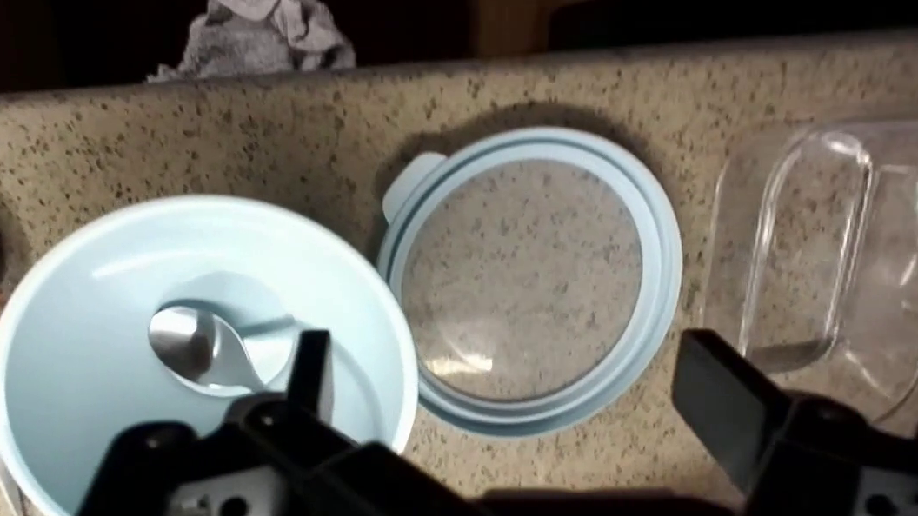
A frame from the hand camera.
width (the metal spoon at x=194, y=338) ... 1.5 inches
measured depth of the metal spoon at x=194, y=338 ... 13.2 inches
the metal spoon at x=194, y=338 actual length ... 2.3 inches
